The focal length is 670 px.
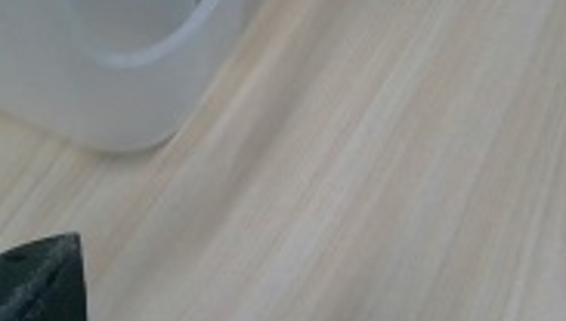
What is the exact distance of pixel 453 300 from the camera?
18.7 cm

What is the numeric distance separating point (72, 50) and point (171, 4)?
3.9cm

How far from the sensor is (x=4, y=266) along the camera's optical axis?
0.084 meters

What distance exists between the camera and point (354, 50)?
0.784 ft

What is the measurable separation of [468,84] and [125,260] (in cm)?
13.0

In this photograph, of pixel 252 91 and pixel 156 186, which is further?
pixel 252 91

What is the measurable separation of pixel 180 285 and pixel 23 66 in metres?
0.070

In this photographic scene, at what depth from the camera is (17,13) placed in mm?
151

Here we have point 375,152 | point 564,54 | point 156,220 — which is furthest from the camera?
point 564,54

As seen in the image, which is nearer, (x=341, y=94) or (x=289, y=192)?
(x=289, y=192)

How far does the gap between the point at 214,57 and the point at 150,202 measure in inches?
1.89

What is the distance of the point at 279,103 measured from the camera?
0.222 metres

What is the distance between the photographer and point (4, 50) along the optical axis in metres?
0.170

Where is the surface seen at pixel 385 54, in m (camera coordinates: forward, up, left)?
(0.239, 0.037, -0.036)

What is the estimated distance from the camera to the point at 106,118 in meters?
0.181

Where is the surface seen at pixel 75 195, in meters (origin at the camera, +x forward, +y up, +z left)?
(0.194, -0.011, 0.060)

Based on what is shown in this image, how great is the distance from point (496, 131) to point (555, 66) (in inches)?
1.58

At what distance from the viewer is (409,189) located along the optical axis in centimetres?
20.8

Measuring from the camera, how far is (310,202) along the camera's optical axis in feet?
0.662

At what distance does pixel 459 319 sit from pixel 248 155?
7.9cm

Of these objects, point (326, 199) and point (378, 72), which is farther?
point (378, 72)

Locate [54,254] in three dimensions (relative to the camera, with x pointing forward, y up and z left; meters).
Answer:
(0.088, -0.013, 0.030)

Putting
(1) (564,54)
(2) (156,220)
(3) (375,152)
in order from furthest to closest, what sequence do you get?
1. (1) (564,54)
2. (3) (375,152)
3. (2) (156,220)
